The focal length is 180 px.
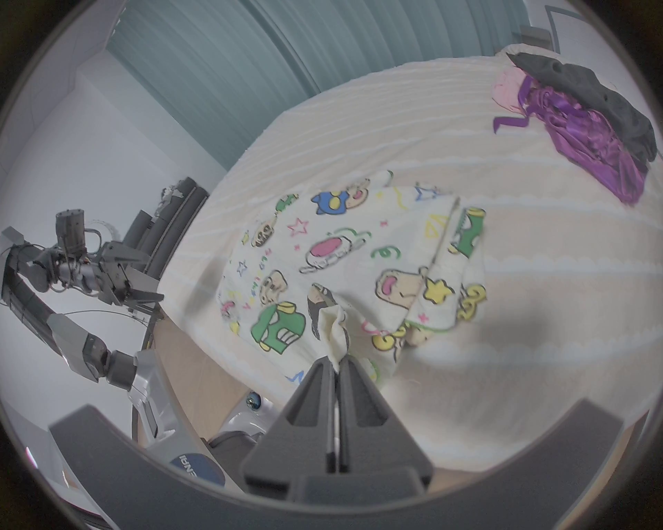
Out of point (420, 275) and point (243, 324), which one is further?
point (243, 324)

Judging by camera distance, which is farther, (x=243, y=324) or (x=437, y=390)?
(x=243, y=324)

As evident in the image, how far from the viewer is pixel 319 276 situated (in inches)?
5.81

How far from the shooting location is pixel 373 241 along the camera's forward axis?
0.138 meters

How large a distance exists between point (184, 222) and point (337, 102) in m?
2.032

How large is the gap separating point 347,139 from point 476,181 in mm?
281

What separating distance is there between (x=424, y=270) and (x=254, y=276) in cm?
16.8

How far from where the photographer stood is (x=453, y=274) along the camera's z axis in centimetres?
11.3

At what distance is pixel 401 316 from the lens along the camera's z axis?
0.355ft

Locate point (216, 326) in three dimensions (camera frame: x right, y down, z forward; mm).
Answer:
(-183, 98, 249)

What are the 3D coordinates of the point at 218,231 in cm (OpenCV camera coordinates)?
(-30.3, -9.1, 42.7)

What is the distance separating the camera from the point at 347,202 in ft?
0.567

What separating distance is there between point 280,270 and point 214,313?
19.4cm

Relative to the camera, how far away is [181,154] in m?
1.479

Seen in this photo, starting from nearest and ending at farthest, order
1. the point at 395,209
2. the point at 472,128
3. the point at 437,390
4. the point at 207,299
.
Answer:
the point at 437,390 < the point at 395,209 < the point at 472,128 < the point at 207,299

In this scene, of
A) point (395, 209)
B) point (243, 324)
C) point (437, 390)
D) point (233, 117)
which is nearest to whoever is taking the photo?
point (437, 390)

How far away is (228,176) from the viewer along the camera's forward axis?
73.8 cm

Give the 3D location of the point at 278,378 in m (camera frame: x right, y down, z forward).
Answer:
(-0.055, 0.119, 0.166)

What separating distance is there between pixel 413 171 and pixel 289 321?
232 millimetres

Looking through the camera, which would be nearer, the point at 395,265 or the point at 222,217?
the point at 395,265

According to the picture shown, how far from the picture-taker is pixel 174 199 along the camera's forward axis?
153.9 cm

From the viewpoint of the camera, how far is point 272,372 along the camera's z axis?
0.563ft

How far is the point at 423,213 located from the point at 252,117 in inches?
77.51
